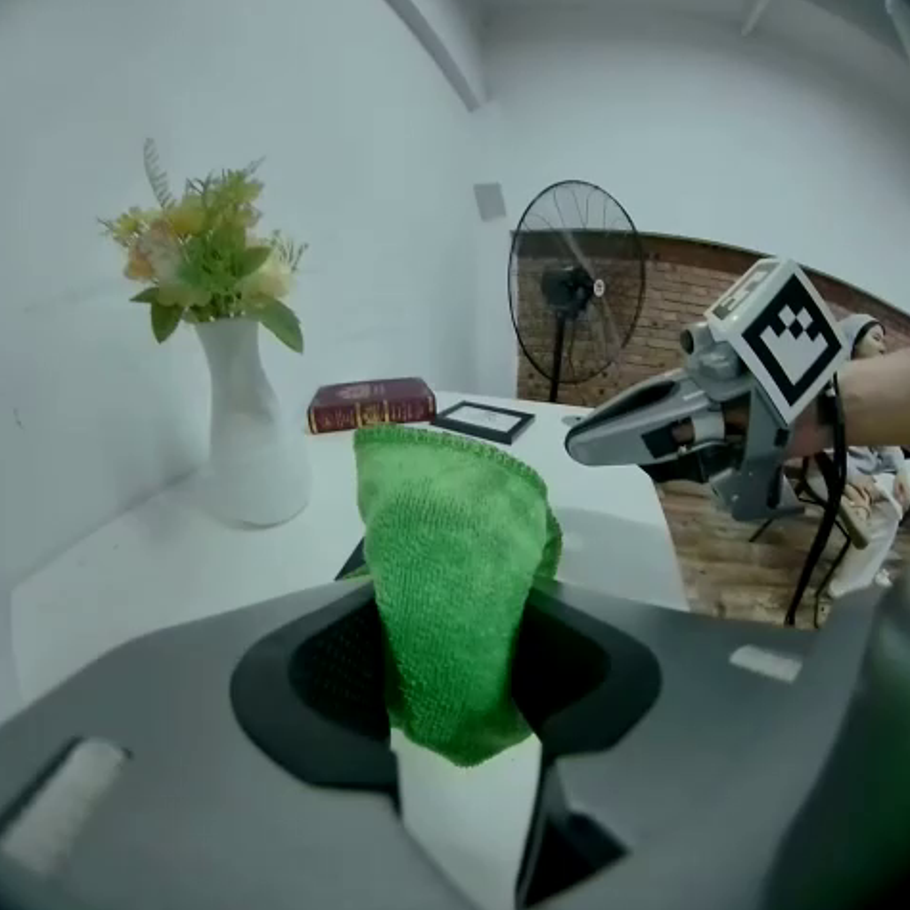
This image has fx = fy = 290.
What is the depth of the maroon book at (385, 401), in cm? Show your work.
True size ≈ 21.3 cm
Opposite edges: (309, 410), (433, 396)
Size in the image = √((433 - 309)² + (410 - 396)²) = 125 px
Depth = focal length × true size / size in the image = 290 × 21.3 / 125 = 49.4 cm
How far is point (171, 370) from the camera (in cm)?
31.1
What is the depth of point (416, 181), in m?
0.777
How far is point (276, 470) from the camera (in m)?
0.256
